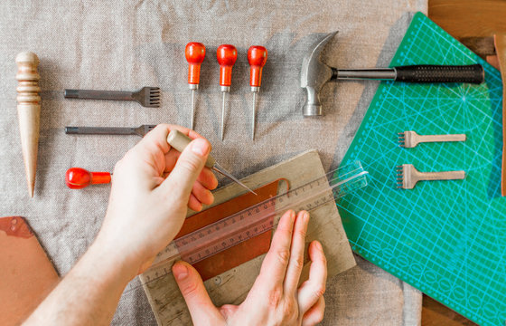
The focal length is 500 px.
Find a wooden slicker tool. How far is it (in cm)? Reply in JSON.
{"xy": [28, 111], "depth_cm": 58.3}
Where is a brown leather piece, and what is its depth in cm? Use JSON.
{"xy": [239, 248], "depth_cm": 61.2}
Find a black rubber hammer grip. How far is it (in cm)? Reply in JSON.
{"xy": [440, 73], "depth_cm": 63.6}
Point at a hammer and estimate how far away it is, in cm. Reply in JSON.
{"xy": [395, 73], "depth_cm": 63.3}
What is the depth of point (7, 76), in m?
0.600
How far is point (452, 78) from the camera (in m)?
0.639
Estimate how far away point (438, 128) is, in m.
0.655
